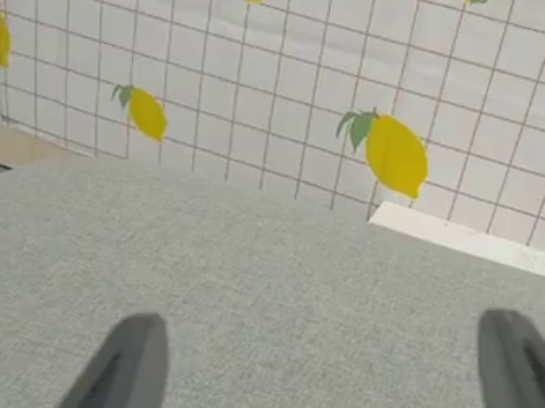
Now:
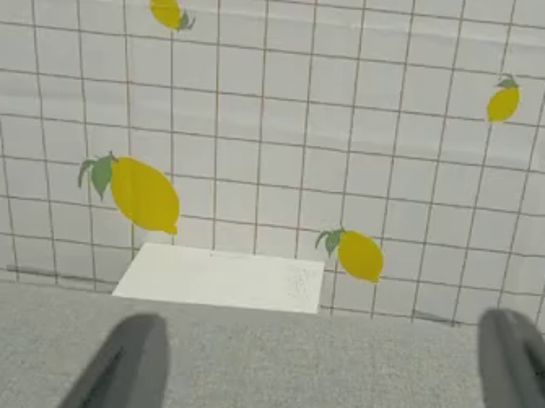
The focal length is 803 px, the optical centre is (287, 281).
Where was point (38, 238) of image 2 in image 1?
[285, 176]
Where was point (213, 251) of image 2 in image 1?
[448, 222]
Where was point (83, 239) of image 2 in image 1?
[327, 186]
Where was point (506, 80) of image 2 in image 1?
out of view
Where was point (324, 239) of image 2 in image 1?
out of view
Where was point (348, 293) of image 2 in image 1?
out of view
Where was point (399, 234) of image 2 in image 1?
out of view
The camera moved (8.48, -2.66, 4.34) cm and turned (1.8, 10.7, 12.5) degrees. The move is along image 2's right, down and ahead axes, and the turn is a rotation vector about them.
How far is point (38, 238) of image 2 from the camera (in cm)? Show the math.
Match in image 1: (285, 176)
Lens distortion: small
Corrected for the turn = (285, 176) rotated by (-1.8, -10.7, -12.5) degrees = (114, 219)
Disparity in x = 114 - 38 = 76 px
Pixels from centre = 114 - 287 = -173 px
Depth = (focal length * move right - pixels from centre * move ahead) / disparity = (803 * 8.48 - (-173) * 4.34) / 76 = (6809.44 - (-750.82)) / 76 = 7560.26 / 76 = 99.5 cm
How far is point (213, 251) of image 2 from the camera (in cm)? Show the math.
Match in image 1: (448, 222)
Lens distortion: small
Corrected for the turn = (448, 222) rotated by (-1.8, -10.7, -12.5) degrees = (283, 231)
Disparity in x = 283 - 213 = 70 px
Pixels from centre = 283 - 287 = -4 px
Depth = (focal length * move right - pixels from centre * move ahead) / disparity = (803 * 8.48 - (-4) * 4.34) / 70 = (6809.44 - (-17.36)) / 70 = 6826.8 / 70 = 97.5 cm
